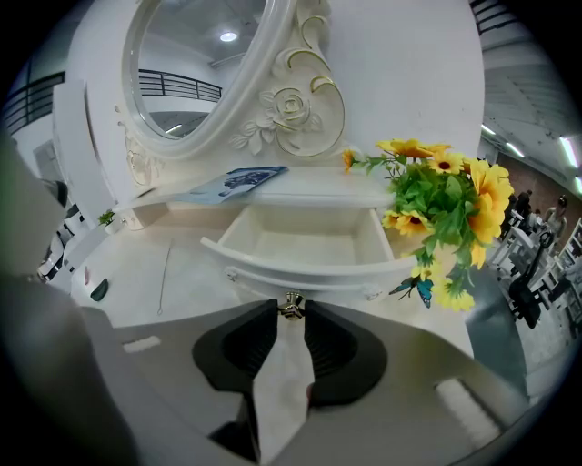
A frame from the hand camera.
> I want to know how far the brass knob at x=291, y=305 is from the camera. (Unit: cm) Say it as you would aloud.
ten centimetres
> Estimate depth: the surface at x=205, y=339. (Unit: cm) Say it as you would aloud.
five centimetres
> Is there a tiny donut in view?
no
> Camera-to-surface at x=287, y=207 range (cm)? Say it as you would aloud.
sixteen centimetres
